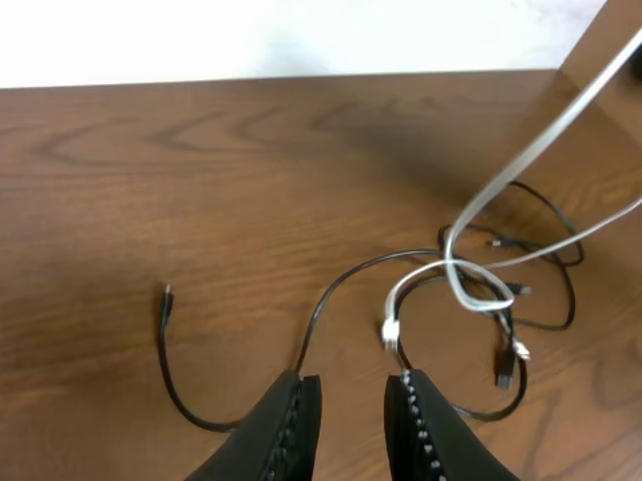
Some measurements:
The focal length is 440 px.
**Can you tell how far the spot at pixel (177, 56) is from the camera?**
0.540 meters.

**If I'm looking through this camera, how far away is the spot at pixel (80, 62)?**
0.496 meters.

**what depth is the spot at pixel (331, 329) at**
0.408 meters.

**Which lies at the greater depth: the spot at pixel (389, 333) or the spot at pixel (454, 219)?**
The spot at pixel (454, 219).

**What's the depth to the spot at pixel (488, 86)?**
0.801 meters.

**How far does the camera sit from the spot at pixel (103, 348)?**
0.348 meters.

